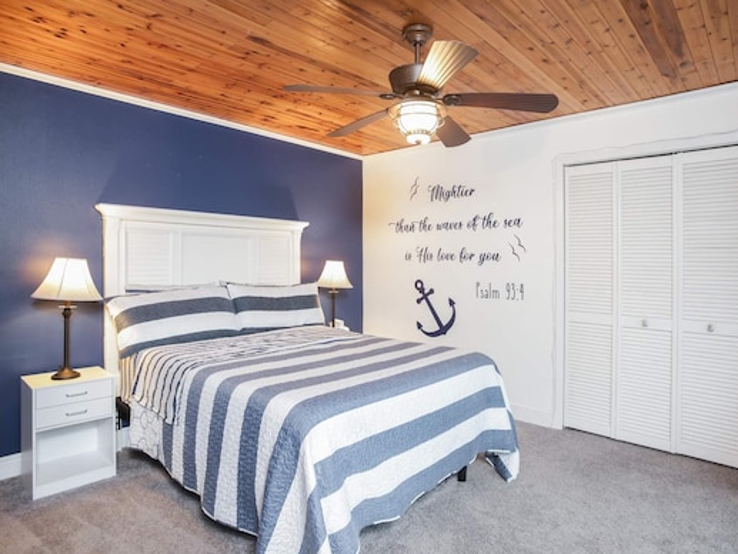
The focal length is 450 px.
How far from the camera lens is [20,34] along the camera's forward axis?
2394 millimetres

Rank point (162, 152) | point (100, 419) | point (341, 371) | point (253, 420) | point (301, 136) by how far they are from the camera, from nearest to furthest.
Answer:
point (253, 420) → point (341, 371) → point (100, 419) → point (162, 152) → point (301, 136)

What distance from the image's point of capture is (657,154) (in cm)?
305

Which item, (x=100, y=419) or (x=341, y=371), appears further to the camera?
(x=100, y=419)

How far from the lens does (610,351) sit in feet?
10.7

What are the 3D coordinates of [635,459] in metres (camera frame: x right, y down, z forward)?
(1.76, 1.20, 2.91)

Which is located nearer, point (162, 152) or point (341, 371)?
point (341, 371)

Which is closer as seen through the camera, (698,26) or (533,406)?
(698,26)

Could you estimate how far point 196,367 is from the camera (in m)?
2.35

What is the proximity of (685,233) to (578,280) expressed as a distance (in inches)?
30.1

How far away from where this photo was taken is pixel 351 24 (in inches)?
85.9

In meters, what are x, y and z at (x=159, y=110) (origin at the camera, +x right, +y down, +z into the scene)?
(-1.52, -1.21, 3.36)

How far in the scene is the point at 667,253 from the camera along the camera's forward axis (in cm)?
301

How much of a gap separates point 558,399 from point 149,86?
12.1ft

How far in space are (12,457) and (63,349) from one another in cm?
66

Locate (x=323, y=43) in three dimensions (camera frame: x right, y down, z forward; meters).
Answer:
(-0.24, -1.22, 2.39)

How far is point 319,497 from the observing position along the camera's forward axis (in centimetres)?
163

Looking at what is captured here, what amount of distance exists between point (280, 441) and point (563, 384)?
2.55 m

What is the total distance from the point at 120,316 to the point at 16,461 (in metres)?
1.00

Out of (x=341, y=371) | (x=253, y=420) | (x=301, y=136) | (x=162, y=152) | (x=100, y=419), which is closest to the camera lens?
(x=253, y=420)

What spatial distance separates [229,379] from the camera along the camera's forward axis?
2.13m

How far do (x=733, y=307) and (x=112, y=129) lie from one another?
422 cm

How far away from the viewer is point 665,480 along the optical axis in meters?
2.61
